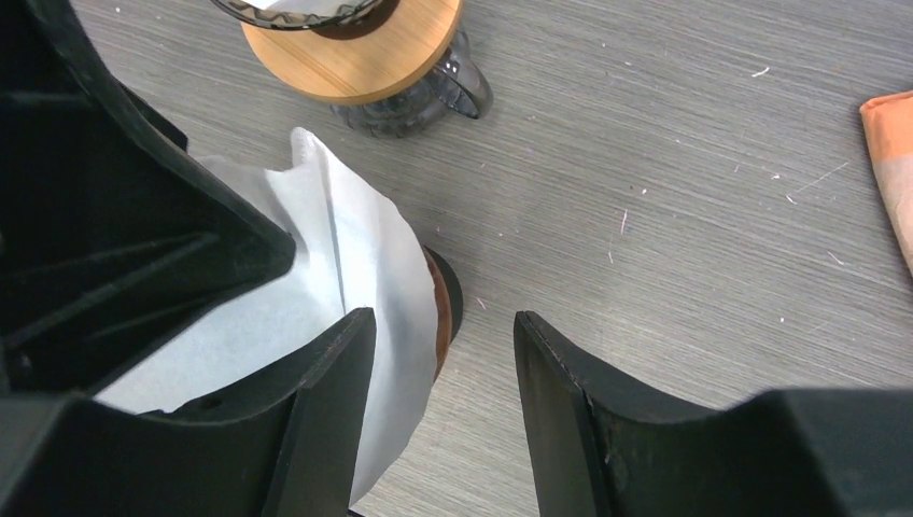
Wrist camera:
Q: how far are the fingertips from the cloth at (360, 268)?
31 mm
how far forward along the gripper's axis is the wooden lid at (356, 70) relative to the finger tips
145 mm
distance left right from fingers to the wooden lid at (356, 70)?
44 mm left
